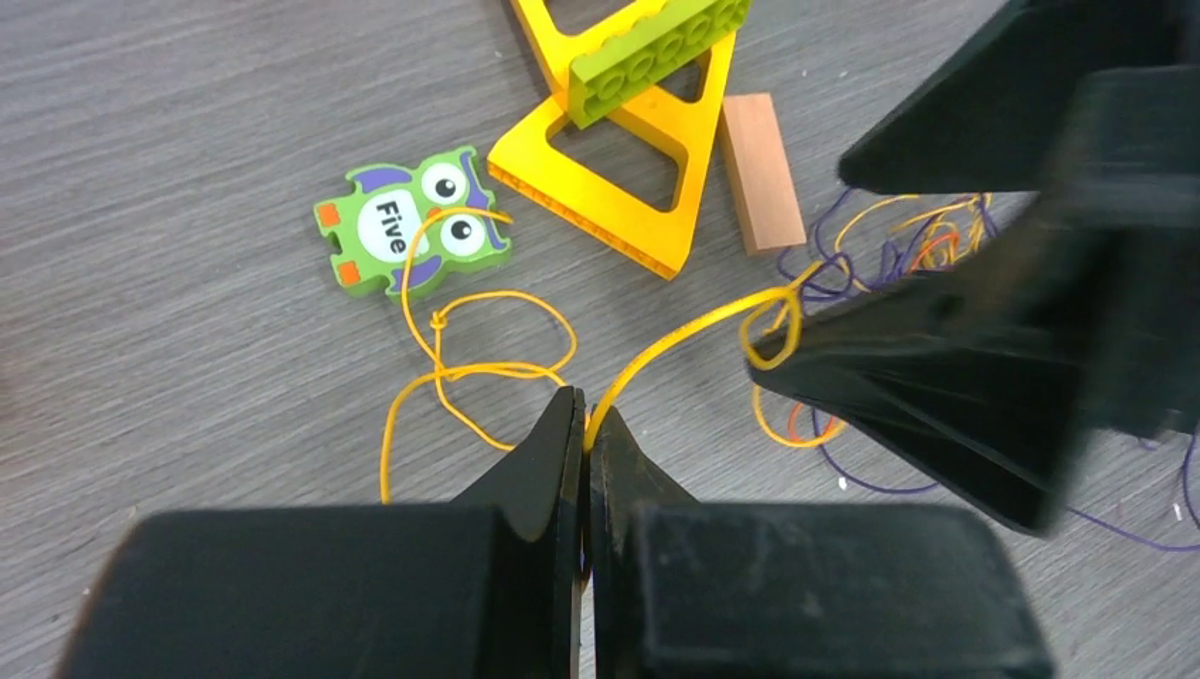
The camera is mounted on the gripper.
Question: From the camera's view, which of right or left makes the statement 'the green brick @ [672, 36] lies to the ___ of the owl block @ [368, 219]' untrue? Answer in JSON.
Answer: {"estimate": "left"}

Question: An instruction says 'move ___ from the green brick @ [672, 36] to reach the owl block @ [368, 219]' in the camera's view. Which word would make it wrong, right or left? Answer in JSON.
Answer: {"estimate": "right"}

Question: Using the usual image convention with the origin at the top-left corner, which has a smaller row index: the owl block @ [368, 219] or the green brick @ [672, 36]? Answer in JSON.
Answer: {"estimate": "the green brick"}

